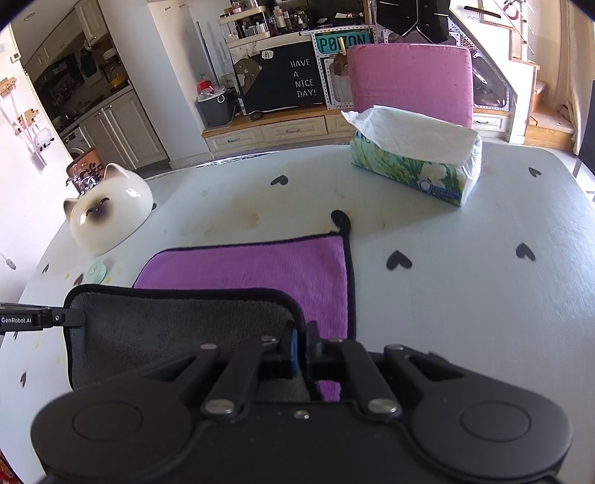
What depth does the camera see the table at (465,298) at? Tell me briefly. In this image, the depth of the table at (465,298) is roughly 23.0 cm.
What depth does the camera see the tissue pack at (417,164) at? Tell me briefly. In this image, the depth of the tissue pack at (417,164) is roughly 29.7 cm.
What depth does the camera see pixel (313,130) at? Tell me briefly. In this image, the depth of pixel (313,130) is roughly 185.1 cm.
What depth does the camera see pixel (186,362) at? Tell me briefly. In this image, the depth of pixel (186,362) is roughly 7.9 cm.
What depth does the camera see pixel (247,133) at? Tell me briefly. In this image, the depth of pixel (247,133) is roughly 192.1 cm.
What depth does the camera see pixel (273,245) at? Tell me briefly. In this image, the depth of pixel (273,245) is roughly 32.0 cm.
